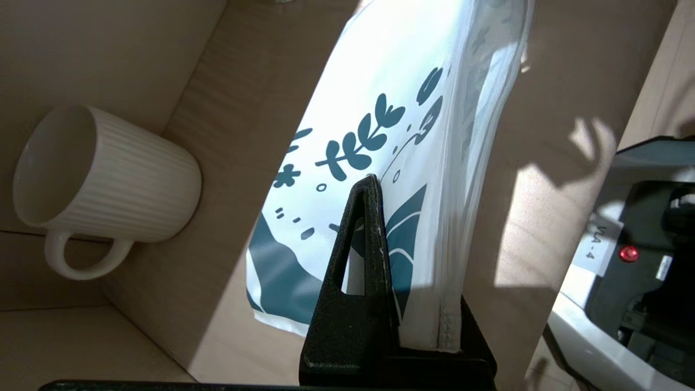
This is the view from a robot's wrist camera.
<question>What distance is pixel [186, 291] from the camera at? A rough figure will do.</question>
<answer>293mm</answer>
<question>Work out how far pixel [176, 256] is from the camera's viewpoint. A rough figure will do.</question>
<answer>305mm</answer>
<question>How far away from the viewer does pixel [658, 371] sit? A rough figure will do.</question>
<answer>568mm</answer>
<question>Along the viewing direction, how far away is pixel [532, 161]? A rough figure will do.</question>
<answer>215mm</answer>
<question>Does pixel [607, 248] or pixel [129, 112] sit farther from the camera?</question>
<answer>Pixel [607, 248]</answer>
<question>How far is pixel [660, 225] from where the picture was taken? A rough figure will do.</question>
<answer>607mm</answer>
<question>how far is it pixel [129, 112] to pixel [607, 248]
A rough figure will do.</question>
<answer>743mm</answer>
